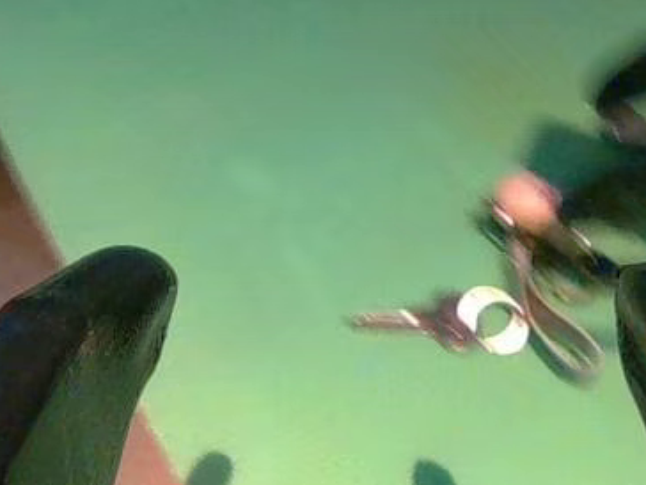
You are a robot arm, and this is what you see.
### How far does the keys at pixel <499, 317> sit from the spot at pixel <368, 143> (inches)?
4.5

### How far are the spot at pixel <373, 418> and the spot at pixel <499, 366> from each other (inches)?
2.1

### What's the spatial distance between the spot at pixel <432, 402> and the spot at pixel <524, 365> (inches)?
1.6

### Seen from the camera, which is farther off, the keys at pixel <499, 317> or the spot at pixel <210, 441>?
keys at pixel <499, 317>

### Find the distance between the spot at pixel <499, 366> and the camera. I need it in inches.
10.9

